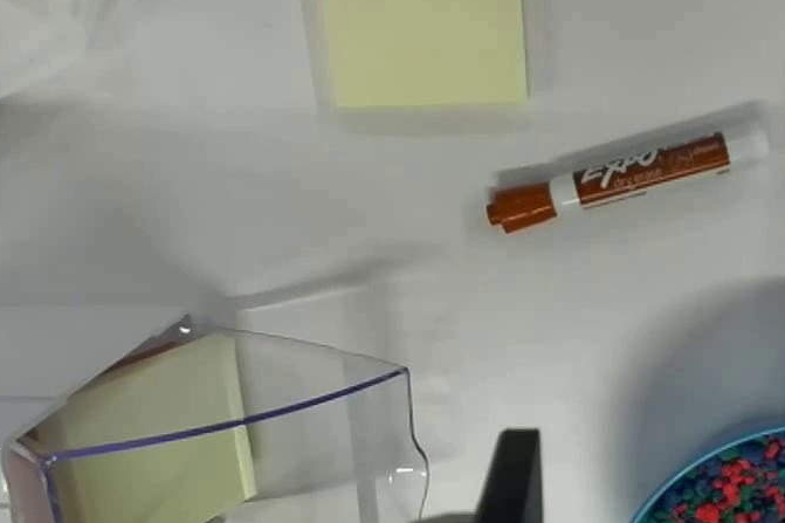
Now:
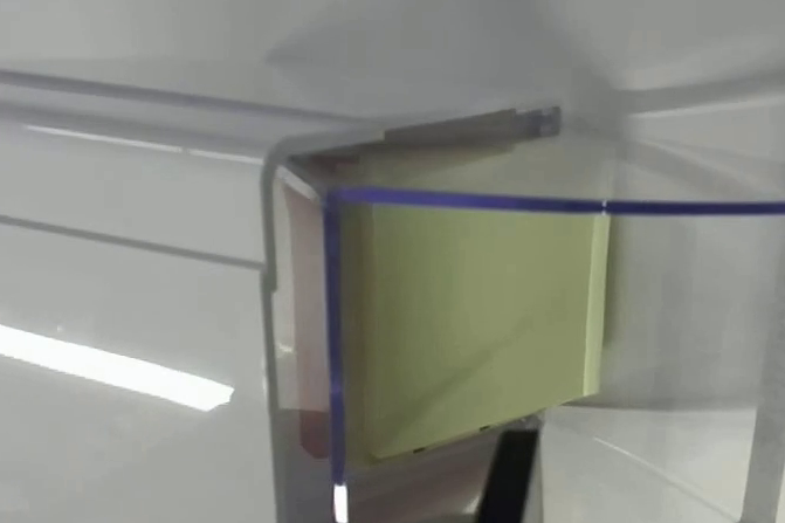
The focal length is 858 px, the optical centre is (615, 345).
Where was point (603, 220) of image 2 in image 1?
[236, 380]
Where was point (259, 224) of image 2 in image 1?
[3, 484]
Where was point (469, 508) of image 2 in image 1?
out of view
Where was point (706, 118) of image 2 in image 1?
[292, 307]
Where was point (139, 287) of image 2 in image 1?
out of view
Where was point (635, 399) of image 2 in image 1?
[287, 489]
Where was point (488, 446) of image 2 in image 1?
out of view
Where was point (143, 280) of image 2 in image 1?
out of view
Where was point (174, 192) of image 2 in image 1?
out of view
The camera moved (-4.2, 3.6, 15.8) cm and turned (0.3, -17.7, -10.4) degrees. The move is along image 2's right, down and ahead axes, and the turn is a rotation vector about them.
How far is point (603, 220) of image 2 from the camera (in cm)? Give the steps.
Match in image 1: (236, 380)
Lens distortion: small
With the camera's turn undone = (236, 380) rotated by (-0.3, 17.7, 10.4) degrees = (521, 341)
Disparity in y = 341 − 220 = 121 px
Pixels from centre = 341 − 345 = -4 px
Depth = (focal length × move down − pixels from centre × move ahead) ÷ disparity = (858 × 3.6 − (-4) × 15.8) ÷ 121 = (3088.8 − (-63.2)) ÷ 121 = 3152 ÷ 121 = 26.0 cm
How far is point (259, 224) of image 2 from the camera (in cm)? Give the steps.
Match in image 1: (3, 484)
Lens distortion: small
With the camera's turn undone = (3, 484) rotated by (-0.3, 17.7, 10.4) degrees = (326, 393)
Disparity in y = 393 − 224 = 169 px
Pixels from centre = 393 − 345 = 48 px
Depth = (focal length × move down − pixels from centre × move ahead) ÷ disparity = (858 × 3.6 − 48 × 15.8) ÷ 169 = (3088.8 − 758.4) ÷ 169 = 2330.4 ÷ 169 = 13.8 cm
